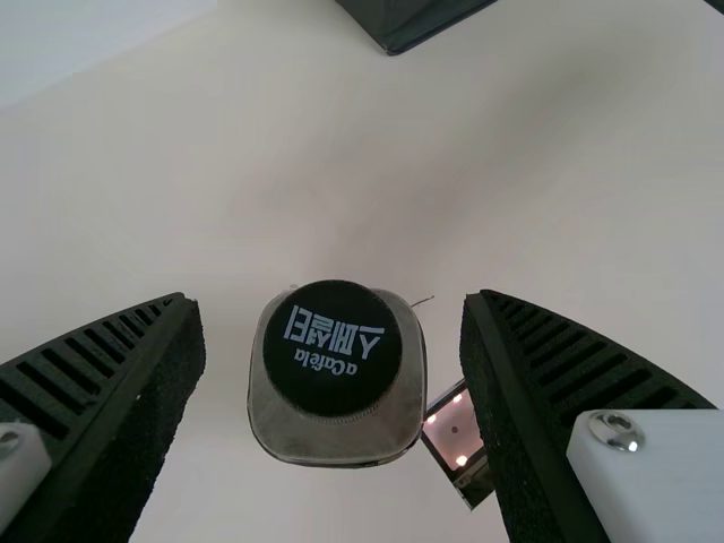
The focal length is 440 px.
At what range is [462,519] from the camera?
252 millimetres

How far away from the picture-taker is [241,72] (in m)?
0.36

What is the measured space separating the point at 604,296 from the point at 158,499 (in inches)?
12.23

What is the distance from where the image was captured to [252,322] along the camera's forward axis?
11.43 inches

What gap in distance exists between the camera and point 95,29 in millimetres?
346

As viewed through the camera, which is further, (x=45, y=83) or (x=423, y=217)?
(x=45, y=83)

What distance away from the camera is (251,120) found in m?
0.35

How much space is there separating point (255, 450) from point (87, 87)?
0.31 m

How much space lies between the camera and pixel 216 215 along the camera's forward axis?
12.47 inches

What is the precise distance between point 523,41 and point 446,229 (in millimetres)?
199

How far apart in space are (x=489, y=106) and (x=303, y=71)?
155 millimetres

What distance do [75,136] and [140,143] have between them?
0.05 meters

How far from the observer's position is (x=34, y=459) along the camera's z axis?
0.06 meters

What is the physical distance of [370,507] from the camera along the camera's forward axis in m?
0.25

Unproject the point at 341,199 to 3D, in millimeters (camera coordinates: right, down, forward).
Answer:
(-15, -48, 324)

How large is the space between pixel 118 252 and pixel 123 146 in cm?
8.9

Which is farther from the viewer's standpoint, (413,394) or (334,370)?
(413,394)

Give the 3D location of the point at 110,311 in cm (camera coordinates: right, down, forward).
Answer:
(-16.7, 3.1, 29.0)

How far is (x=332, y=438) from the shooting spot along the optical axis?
143 millimetres

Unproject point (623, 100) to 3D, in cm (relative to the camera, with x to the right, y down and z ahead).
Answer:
(21.7, -13.7, 36.3)

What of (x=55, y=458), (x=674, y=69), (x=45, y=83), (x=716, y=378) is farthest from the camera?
(x=674, y=69)

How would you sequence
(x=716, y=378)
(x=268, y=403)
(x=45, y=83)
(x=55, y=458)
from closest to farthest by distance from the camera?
(x=55, y=458) < (x=268, y=403) < (x=716, y=378) < (x=45, y=83)

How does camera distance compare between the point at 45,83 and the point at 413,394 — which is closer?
the point at 413,394
